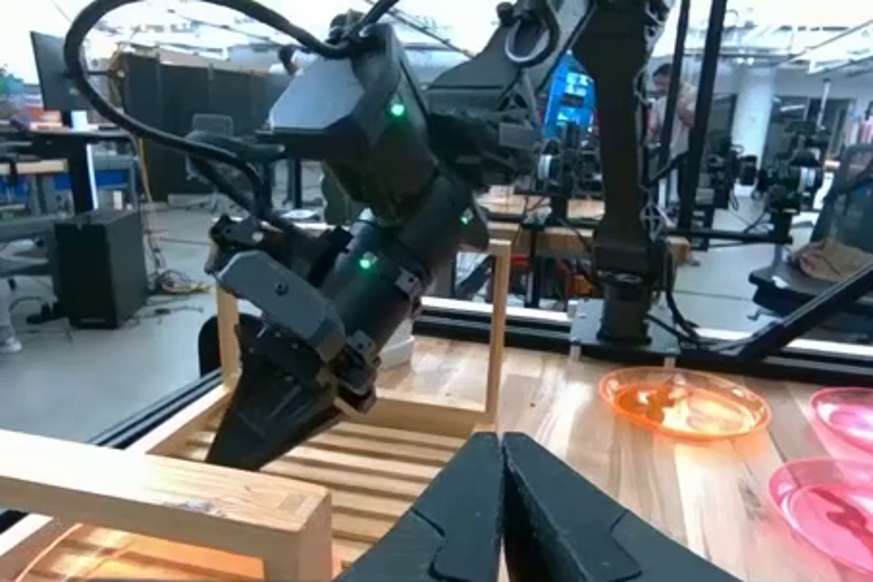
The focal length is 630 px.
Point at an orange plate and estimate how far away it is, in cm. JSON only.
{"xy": [690, 405], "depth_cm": 62.5}
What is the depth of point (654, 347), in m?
0.73
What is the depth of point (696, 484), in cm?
48.5
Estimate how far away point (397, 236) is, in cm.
34.4
